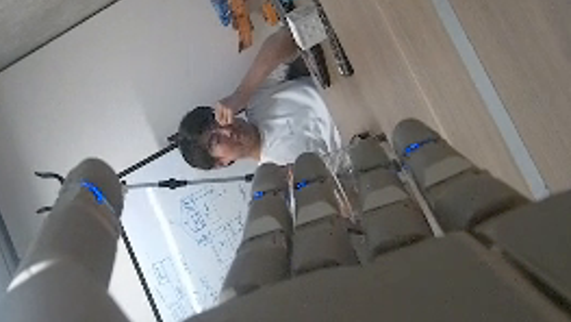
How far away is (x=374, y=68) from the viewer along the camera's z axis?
19.43 inches

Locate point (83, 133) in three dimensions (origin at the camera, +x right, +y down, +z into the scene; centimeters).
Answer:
(-98.5, -12.0, 219.0)

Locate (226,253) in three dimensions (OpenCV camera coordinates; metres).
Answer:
(-0.261, 0.356, 2.027)

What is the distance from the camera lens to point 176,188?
2.028 meters

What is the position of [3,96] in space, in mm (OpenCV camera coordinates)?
(-1432, -298, 2201)

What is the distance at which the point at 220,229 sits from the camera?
2.028 meters

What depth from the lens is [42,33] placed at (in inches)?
83.81

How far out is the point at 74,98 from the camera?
2197 mm

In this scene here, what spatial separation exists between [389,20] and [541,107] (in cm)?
15.5

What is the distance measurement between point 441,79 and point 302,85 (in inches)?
49.64

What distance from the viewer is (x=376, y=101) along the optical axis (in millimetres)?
541

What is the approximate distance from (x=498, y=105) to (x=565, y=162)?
1.82 inches

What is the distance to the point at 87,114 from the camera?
7.197 ft

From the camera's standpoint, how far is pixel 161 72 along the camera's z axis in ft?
7.209

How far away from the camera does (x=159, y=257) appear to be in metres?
2.023
